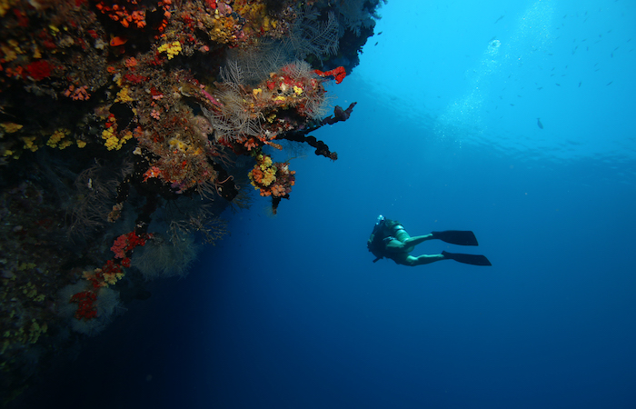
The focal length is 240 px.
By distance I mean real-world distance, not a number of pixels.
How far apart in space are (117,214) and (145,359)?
14272 mm

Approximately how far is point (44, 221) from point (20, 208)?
34cm

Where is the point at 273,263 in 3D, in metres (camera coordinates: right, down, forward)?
(-10.39, 13.82, 56.94)

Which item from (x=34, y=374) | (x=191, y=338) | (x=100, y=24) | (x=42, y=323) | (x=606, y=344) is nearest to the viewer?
(x=100, y=24)

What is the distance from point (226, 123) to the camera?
2.84 meters

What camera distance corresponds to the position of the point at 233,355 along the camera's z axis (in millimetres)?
23312

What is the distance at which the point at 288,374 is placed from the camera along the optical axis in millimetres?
27844

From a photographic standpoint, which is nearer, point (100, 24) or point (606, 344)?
point (100, 24)

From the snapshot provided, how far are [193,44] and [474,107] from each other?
226 feet

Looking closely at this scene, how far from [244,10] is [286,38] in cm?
101

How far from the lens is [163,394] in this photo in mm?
14438

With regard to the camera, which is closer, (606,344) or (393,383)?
(393,383)

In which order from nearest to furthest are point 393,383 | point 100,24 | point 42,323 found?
point 100,24 → point 42,323 → point 393,383

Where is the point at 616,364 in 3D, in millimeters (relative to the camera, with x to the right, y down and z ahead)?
(47706, 25487, 38594)

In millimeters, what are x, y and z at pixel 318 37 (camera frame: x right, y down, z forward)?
(10, -3523, 5102)

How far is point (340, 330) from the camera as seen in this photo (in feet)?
148

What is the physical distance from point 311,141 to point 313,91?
60 cm

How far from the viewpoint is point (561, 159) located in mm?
41688

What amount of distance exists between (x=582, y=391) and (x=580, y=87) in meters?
49.4

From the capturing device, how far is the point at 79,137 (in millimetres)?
2906

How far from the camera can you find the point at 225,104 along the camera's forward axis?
110 inches

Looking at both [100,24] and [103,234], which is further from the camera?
[103,234]

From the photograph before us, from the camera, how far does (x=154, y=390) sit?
13.8 m
